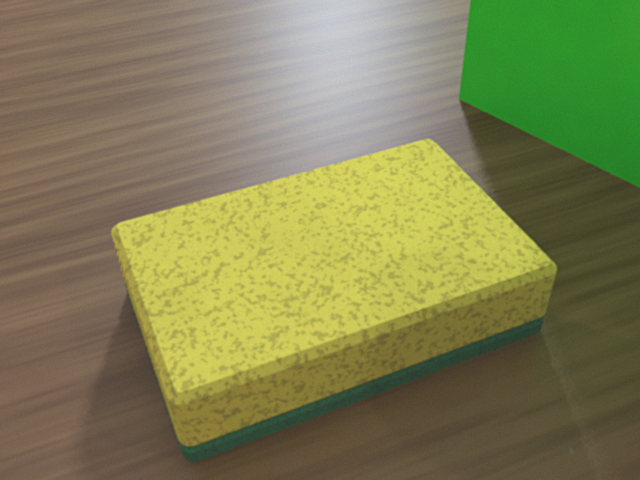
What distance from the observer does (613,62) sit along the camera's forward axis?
0.819 ft

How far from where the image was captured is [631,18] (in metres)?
0.238

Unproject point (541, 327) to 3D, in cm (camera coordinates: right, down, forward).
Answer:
(6.4, 2.5, 21.6)

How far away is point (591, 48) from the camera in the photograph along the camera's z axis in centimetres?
25.3

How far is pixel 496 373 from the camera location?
20.4cm

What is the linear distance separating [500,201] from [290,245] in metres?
0.091

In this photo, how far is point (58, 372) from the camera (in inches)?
8.16

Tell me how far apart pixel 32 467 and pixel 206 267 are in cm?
6.6

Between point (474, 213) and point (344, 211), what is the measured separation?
37 mm

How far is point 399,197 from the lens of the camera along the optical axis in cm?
22.0

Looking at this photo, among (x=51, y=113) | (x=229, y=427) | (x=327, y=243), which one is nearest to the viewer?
(x=229, y=427)

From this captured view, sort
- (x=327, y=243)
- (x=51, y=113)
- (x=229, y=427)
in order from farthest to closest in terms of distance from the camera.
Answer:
(x=51, y=113) → (x=327, y=243) → (x=229, y=427)

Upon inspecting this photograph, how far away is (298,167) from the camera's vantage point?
10.92 inches

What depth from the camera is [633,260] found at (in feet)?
0.776

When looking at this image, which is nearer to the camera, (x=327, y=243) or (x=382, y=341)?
(x=382, y=341)

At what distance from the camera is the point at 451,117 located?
301mm

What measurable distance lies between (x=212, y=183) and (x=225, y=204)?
0.177ft

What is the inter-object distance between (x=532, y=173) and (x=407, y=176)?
0.068 metres

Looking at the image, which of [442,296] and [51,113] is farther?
[51,113]

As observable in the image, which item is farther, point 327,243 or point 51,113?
point 51,113

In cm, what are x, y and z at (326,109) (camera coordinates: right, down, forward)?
(0.3, -5.4, 30.7)

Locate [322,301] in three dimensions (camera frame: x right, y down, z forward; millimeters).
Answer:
(1, 16, 189)

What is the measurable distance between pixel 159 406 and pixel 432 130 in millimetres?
157
